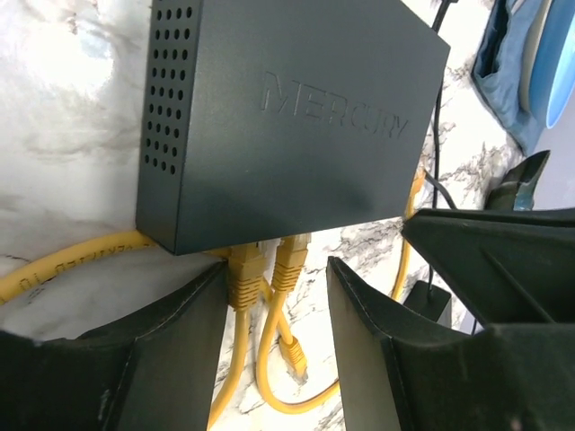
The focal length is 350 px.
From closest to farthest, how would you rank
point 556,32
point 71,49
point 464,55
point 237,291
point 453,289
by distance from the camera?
point 71,49 < point 237,291 < point 453,289 < point 464,55 < point 556,32

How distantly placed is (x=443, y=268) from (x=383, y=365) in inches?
4.86

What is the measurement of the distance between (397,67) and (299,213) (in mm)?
82

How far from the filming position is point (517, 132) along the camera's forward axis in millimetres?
457

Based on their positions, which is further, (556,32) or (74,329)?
(556,32)

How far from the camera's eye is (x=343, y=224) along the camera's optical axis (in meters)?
0.17

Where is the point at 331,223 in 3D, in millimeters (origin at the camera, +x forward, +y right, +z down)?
(157, 19, 1)

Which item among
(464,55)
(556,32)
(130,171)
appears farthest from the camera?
(556,32)

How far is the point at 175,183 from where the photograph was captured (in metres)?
0.10

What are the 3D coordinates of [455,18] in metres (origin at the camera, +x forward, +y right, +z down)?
(0.241, 0.115, -0.140)

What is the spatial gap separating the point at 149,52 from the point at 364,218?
121 mm

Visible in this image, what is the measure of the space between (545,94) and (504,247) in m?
0.34

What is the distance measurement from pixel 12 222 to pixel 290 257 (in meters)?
0.10

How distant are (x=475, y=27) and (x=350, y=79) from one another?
0.677 ft

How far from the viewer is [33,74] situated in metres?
0.08

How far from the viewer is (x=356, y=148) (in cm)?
15.2

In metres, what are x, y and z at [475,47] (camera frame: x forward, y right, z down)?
(0.283, 0.151, -0.141)

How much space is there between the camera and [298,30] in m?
0.11

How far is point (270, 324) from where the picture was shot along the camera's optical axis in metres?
0.18

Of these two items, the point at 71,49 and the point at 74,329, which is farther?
the point at 74,329

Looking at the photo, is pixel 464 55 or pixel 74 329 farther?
pixel 464 55

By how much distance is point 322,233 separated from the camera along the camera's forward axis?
20.2 centimetres

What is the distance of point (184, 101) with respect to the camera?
0.09 meters
